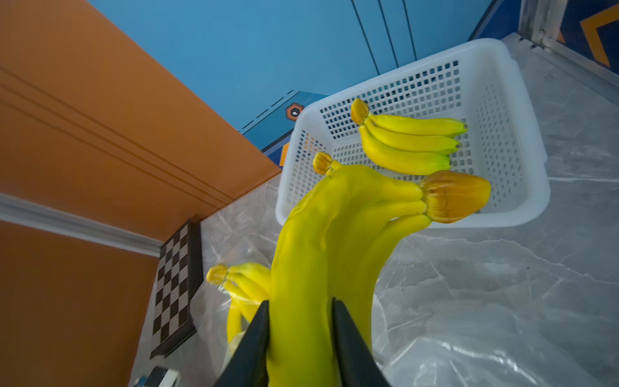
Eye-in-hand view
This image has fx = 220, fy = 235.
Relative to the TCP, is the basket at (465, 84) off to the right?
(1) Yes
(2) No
1
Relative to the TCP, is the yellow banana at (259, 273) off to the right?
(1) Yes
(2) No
2
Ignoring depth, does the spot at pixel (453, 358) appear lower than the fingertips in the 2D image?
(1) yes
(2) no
1
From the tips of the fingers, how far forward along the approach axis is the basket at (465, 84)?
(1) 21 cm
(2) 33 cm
2
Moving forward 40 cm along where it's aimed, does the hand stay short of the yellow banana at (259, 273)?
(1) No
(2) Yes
1
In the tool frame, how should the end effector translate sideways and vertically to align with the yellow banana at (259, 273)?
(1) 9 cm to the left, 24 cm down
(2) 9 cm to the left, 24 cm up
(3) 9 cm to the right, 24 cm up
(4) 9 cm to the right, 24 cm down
1
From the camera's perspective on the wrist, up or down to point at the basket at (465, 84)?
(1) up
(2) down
1
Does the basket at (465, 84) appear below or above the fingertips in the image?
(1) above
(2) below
1
